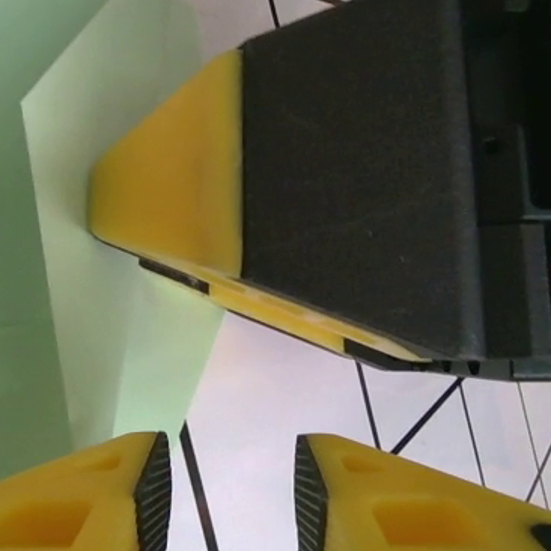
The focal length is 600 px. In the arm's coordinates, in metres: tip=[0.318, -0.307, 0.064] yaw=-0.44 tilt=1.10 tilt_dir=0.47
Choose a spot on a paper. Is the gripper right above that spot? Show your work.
Paper: pixel (35, 383)
Spot straight below the gripper: (34, 452)
Gap right in the picture ≈ -0.001 m
Gap up in the picture ≈ 0.015 m
Picture right, in the arm's axes = (cos(yaw), sin(yaw)) = (cos(-0.44), sin(-0.44)) = (0.905, -0.426)
Picture up, in the arm's axes = (-sin(yaw), cos(yaw)) = (0.426, 0.905)
Move = gap right × picture right + gap up × picture up = -0.001 × (0.905, -0.426) + 0.015 × (0.426, 0.905) = (0.005, 0.014) m
Target = tip + move = (0.318, -0.307) + (0.005, 0.014) = (0.323, -0.293) m
Length of the move = √(0.005² + 0.014²) = 0.015 m
Lined up (within 0.02 m)? 0.015 < 0.02, so yes
